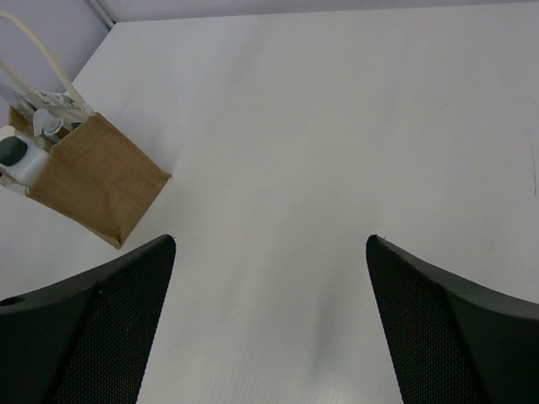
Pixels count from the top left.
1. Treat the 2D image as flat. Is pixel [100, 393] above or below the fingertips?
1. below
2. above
1. below
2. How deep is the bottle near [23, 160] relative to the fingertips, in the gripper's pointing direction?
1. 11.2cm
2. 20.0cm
2. 20.0cm
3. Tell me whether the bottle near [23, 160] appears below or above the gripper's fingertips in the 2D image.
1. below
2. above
2. above
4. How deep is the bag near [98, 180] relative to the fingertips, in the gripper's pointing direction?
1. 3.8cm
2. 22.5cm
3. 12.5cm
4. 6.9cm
2. 22.5cm
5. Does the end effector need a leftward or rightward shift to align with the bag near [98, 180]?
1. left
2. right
1. left
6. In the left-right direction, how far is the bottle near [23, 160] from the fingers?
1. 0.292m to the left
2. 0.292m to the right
1. 0.292m to the left
